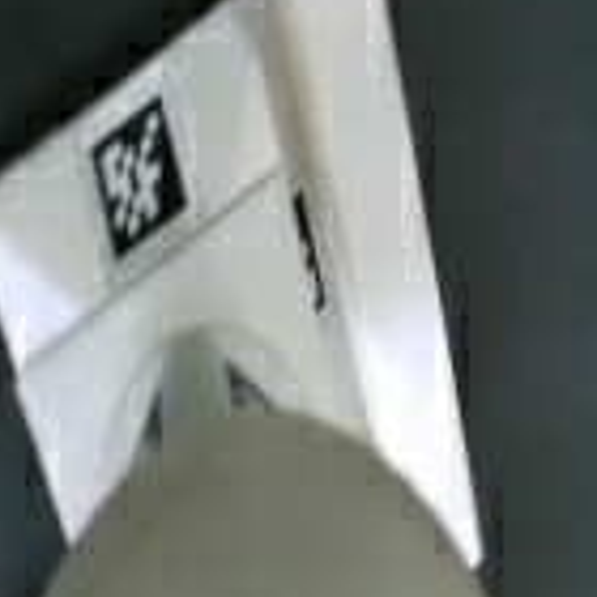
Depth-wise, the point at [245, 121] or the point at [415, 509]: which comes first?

The point at [415, 509].

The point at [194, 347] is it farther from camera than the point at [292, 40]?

no

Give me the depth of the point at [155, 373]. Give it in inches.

Maybe 4.7 in.

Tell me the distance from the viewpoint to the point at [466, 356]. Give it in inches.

I'd estimate 8.6 in.

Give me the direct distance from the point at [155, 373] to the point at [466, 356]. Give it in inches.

Roughly 5.0 in in a straight line.

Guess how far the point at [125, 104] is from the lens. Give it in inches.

About 6.8 in.

